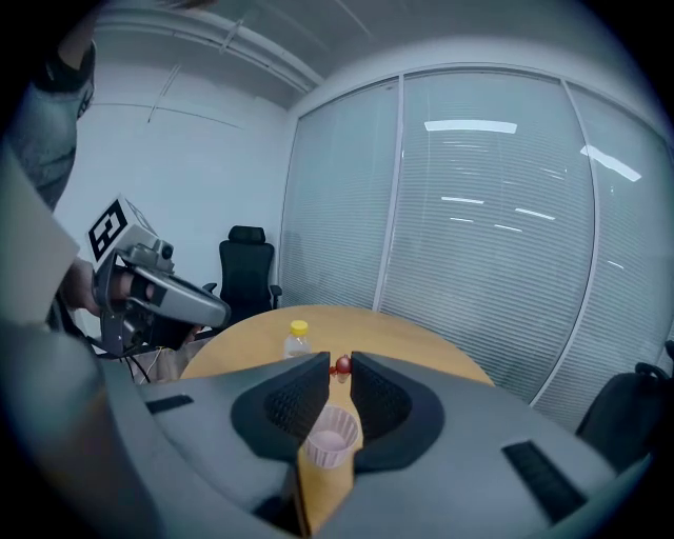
Q1. Give me the difference in range between the surface at x=277, y=295 and the surface at x=434, y=150, the first being farther. Tell me briefly.
A1. My estimate is 602 mm.

Q2. From the surface at x=300, y=235, how far is the surface at x=378, y=206? Tell me briefly.
A2. Looks like 747 mm.

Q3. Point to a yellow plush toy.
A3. I can't tell, because I don't see any yellow plush toy.

Q4. Which is farther out, the bottle or the surface at x=330, y=302? Tell me briefly.
A4. The surface at x=330, y=302 is further away.

